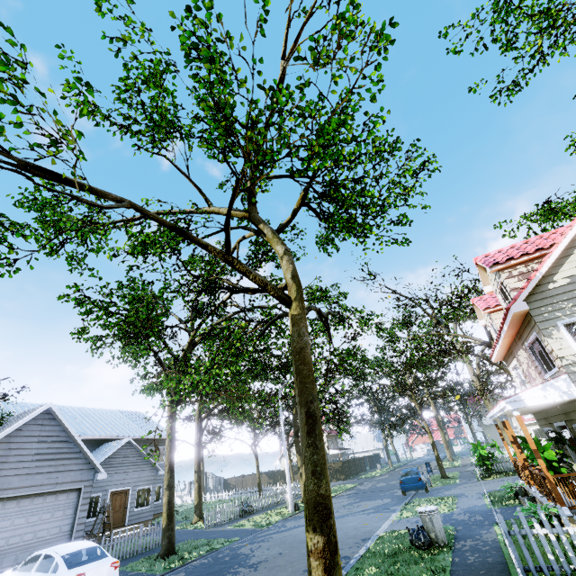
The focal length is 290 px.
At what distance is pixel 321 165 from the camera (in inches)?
215

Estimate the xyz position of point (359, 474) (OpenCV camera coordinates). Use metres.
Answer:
(10.91, 28.47, 43.91)

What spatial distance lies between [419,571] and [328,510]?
15.5ft

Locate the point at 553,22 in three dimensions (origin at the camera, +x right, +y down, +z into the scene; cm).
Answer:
(973, -976, 1057)

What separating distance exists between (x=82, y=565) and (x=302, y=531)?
30.4ft

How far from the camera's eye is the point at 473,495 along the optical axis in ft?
50.8

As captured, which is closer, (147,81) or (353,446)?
(147,81)

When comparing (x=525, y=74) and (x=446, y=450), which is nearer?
(x=525, y=74)

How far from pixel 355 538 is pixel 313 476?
9443 mm

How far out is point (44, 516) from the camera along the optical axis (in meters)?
12.8

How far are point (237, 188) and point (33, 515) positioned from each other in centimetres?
1680

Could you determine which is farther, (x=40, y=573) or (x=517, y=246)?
(x=517, y=246)

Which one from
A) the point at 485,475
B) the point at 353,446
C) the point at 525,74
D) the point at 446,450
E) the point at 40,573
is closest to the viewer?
the point at 40,573

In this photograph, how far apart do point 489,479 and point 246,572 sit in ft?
61.3

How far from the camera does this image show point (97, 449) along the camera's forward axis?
22172 mm

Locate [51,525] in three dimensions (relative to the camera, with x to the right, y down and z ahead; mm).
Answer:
(-10600, 10640, 12922)

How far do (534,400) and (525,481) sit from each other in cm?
707

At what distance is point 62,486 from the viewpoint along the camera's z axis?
13625 mm

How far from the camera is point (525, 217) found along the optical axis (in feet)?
60.2

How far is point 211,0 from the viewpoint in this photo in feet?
14.8

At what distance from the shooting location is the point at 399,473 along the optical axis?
36469 mm

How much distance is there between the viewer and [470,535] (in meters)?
9.32

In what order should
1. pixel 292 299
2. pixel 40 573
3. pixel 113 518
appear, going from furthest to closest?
pixel 113 518
pixel 40 573
pixel 292 299
